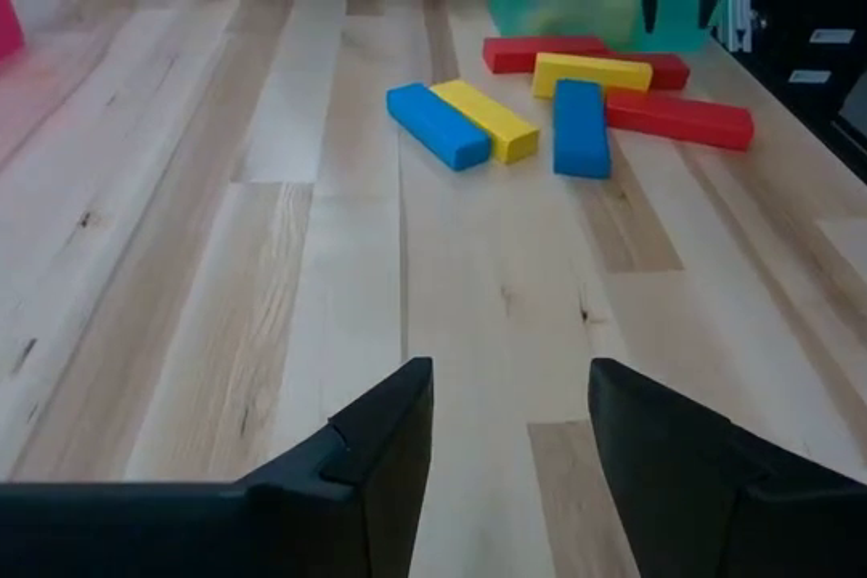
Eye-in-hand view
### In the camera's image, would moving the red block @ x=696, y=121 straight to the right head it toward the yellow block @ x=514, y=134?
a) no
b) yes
a) no

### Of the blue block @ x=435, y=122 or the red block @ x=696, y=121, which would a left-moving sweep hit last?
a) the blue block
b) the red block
a) the blue block

